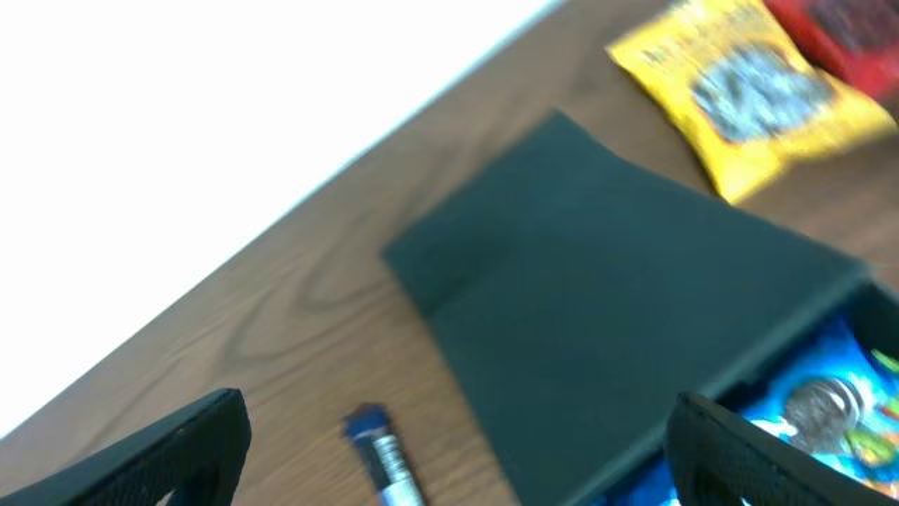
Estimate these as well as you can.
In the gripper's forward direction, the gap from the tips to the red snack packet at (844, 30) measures 11.1 in.
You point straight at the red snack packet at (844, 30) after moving 10.8 in right and 2.9 in up.
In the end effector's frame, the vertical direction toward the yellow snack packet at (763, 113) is up.
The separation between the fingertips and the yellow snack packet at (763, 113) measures 12.9 in.
